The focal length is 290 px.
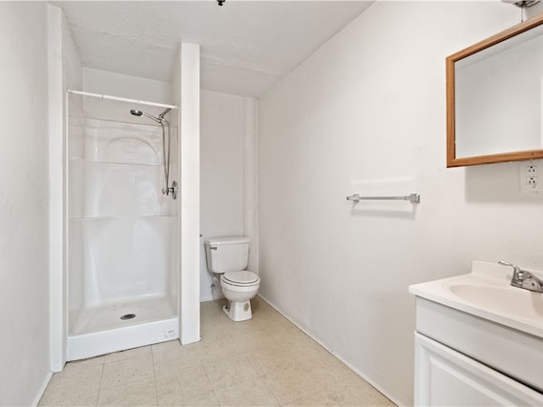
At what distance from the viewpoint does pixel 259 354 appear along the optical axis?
213cm

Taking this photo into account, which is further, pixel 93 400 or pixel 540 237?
pixel 93 400

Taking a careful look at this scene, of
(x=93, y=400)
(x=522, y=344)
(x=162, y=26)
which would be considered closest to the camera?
(x=522, y=344)

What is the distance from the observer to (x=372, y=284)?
5.74 ft

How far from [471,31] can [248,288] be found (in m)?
2.29

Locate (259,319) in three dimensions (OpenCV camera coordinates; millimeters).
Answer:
(-112, 1093, 2725)

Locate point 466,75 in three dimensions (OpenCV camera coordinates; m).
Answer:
(0.84, -0.55, 1.21)

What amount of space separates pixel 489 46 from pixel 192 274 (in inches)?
88.0

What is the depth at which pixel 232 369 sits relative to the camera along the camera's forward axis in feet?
6.37

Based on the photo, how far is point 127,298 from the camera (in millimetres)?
2891

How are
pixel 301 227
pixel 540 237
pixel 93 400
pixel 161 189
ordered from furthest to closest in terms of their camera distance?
pixel 161 189 → pixel 301 227 → pixel 93 400 → pixel 540 237

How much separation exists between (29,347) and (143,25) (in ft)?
6.78

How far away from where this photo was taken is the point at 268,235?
125 inches

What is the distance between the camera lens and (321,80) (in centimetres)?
222

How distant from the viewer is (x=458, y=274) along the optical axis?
1282 millimetres

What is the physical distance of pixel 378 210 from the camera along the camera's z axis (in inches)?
67.4

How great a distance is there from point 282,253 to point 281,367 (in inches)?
43.2

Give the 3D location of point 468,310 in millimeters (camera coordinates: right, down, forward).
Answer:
(601, 326, 861)

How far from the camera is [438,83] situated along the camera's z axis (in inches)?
53.5

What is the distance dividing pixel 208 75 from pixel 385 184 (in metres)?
2.07

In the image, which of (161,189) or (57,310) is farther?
(161,189)

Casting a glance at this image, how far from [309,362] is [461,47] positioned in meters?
2.04

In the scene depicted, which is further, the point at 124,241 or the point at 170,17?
the point at 124,241
